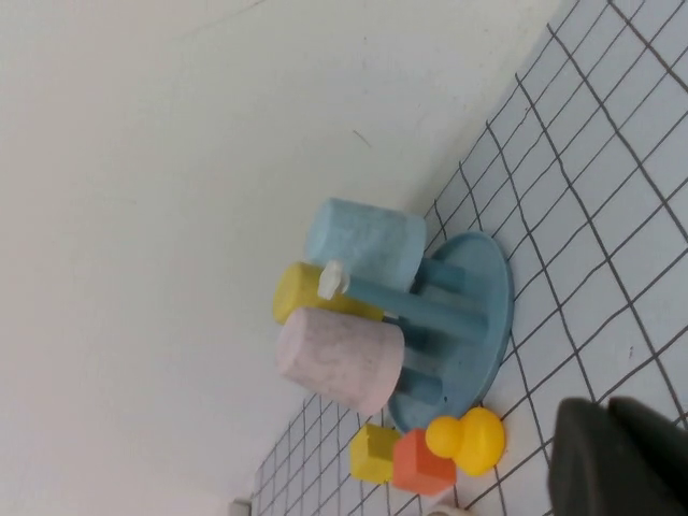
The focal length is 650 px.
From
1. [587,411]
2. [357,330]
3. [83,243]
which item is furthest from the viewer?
[83,243]

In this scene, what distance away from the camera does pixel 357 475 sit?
51.7 cm

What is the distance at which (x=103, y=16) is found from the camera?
46.7 cm

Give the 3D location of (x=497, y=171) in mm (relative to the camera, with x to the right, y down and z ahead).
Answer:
(127, -75, 513)

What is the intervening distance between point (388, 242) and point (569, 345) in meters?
0.14

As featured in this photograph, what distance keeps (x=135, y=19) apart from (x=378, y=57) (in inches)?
7.15

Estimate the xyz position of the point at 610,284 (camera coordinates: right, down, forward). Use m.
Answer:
(0.155, 0.010, 0.370)

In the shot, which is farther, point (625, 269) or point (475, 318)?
point (475, 318)

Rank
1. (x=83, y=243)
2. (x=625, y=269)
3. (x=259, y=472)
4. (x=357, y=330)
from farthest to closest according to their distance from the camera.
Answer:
(x=259, y=472) → (x=83, y=243) → (x=357, y=330) → (x=625, y=269)

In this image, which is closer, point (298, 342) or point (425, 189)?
point (298, 342)

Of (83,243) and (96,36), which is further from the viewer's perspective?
(83,243)

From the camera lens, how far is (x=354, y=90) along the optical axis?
523 mm

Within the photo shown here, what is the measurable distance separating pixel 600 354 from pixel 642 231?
0.234 ft

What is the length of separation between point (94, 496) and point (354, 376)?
0.54 meters

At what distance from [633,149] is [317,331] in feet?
0.74

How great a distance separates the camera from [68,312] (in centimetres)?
63.6

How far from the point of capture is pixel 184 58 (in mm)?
492

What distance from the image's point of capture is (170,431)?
76.2cm

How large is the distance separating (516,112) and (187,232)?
0.991ft

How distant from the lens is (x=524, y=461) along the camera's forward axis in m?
0.39

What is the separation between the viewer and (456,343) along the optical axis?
48.4 cm

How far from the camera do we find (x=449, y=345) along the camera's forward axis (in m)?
0.49

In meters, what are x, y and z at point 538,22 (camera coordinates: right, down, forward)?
(0.157, -0.190, 0.509)
